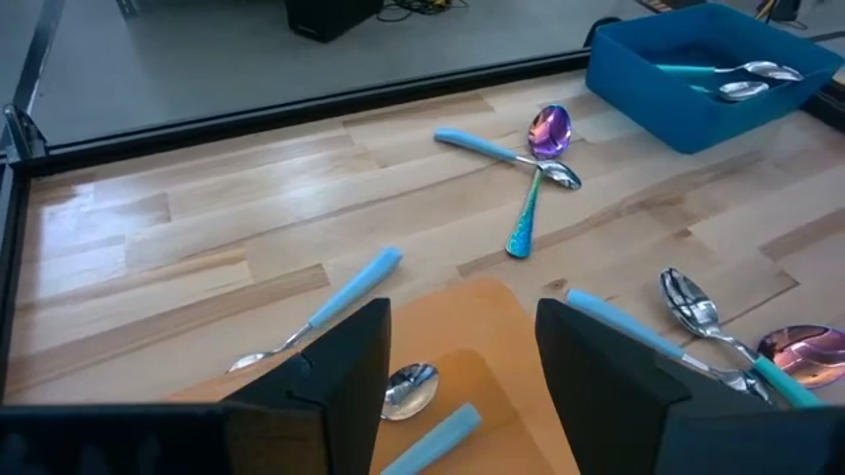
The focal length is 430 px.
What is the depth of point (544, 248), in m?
0.365
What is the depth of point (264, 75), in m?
2.112
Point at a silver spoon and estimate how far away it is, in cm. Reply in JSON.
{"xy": [412, 391], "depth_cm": 26.3}
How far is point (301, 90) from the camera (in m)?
2.035
